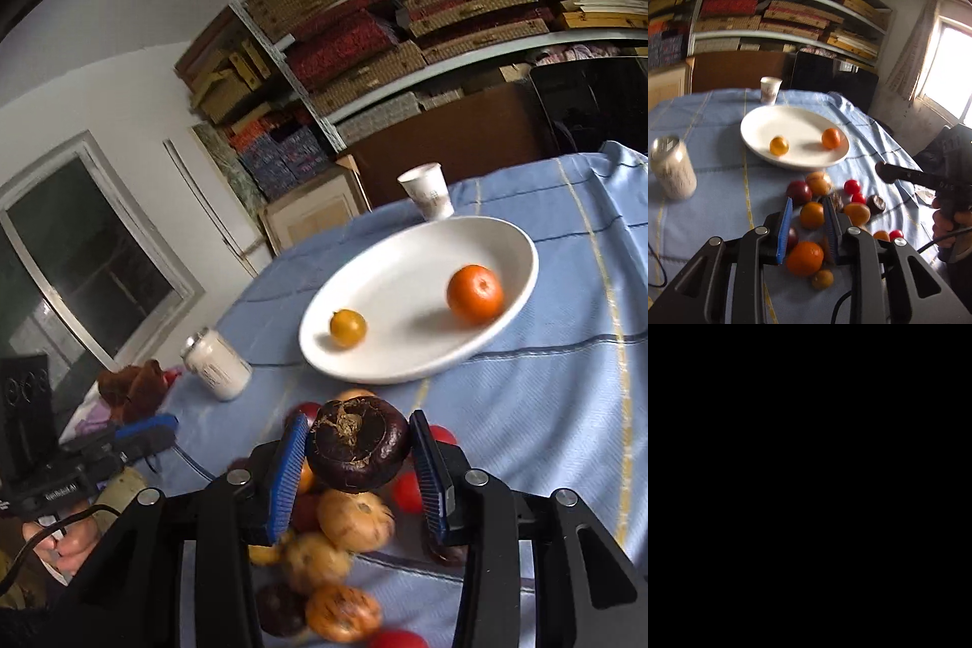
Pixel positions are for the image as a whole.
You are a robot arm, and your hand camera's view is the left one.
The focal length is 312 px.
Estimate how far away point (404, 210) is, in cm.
56.6
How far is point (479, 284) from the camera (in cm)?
22.4
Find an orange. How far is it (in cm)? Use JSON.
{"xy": [474, 294], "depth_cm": 22.4}
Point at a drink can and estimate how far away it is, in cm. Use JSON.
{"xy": [216, 365], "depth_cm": 35.6}
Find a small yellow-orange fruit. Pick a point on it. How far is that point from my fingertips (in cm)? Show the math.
Where the fingertips would meet: pixel (361, 425), depth ≈ 12.9 cm
Small yellow-orange fruit: pixel (347, 327), depth ≈ 29.9 cm
Forward = object depth − fingertip depth = 29.9 − 12.9 = 17.0 cm
Right of the fingertips ≈ -1.2 cm
Down from the fingertips ≈ -4.9 cm
Distance = √(forward² + right² + down²) = √(17.0² + (-1.2)² + (-4.9)²) = 17.7 cm
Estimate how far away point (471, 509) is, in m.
0.069
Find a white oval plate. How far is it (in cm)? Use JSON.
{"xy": [398, 279], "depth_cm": 37.6}
